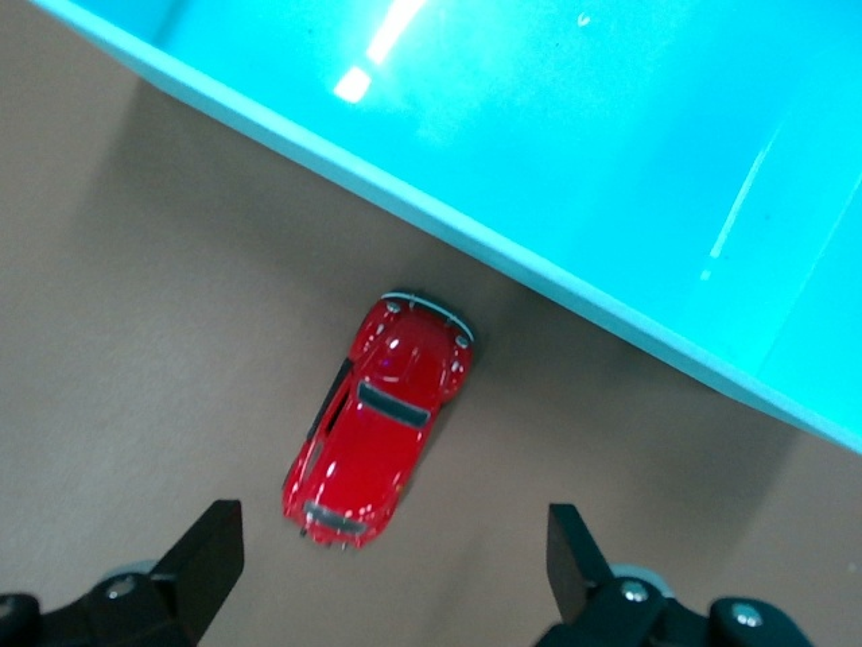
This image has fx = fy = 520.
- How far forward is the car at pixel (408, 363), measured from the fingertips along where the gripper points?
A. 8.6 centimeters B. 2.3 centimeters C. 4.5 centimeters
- C.
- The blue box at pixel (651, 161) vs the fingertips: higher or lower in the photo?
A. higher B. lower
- A.
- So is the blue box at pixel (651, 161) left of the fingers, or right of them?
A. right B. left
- A.
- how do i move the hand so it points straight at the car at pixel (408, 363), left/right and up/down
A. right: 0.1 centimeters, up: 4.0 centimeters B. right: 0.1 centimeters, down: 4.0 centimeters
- A.
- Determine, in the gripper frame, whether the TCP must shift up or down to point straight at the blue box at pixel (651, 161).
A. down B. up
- B.
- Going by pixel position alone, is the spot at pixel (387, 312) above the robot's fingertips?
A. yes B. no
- A.
